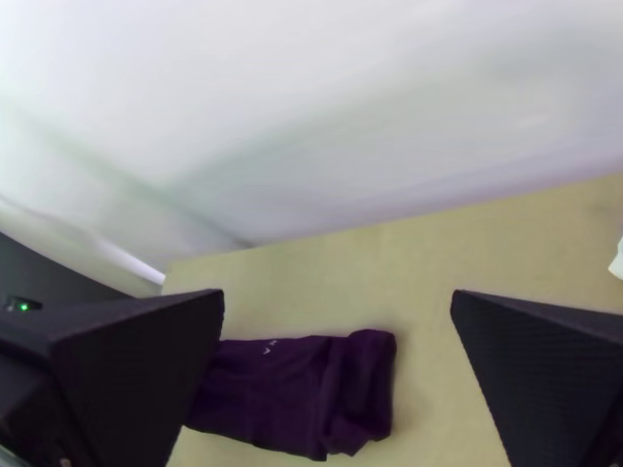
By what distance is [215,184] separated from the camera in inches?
25.15

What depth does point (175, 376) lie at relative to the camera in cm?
7.7

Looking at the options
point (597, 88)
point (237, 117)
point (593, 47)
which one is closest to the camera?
point (593, 47)

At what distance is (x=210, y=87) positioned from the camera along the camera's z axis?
0.421 meters

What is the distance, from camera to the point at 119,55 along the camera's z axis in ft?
1.222

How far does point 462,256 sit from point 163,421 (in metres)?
0.380

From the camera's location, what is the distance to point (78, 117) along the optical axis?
19.45 inches

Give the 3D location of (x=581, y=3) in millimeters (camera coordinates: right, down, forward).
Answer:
(253, -217, 209)

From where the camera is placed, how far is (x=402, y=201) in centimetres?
59.2

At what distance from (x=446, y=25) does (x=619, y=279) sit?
0.311 m

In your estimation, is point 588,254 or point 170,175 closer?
point 588,254

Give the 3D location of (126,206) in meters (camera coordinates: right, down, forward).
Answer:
(-0.445, -0.058, 0.769)

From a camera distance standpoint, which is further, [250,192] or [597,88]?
[250,192]

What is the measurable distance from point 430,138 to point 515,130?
11.6 cm

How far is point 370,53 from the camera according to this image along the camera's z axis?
13.37 inches

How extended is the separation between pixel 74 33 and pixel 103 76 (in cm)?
8.5

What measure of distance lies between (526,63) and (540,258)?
0.213 metres

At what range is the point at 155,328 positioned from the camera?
0.232 feet

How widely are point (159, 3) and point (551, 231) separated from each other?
498mm

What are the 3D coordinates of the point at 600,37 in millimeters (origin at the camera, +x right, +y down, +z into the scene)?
(296, -200, 231)

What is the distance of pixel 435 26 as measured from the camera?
0.953 ft

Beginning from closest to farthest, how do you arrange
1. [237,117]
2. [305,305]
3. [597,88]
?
[597,88] → [237,117] → [305,305]

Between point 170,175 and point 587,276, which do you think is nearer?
point 587,276
